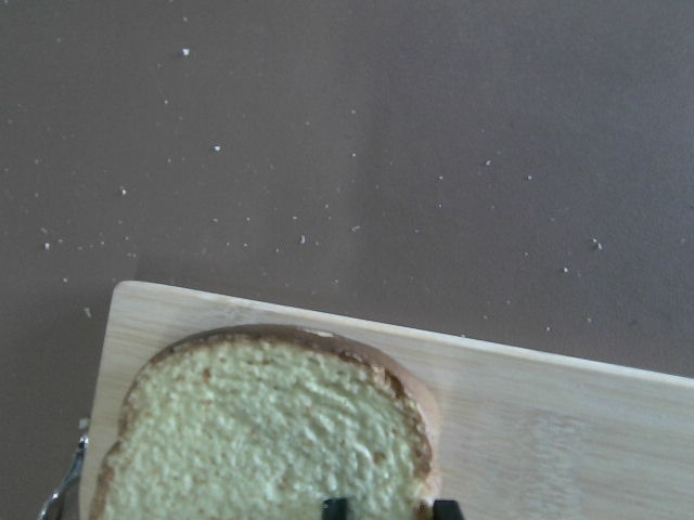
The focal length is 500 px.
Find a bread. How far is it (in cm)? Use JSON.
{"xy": [252, 421], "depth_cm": 15.7}
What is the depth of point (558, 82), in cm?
18.1
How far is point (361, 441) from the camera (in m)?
0.151
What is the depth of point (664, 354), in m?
0.171
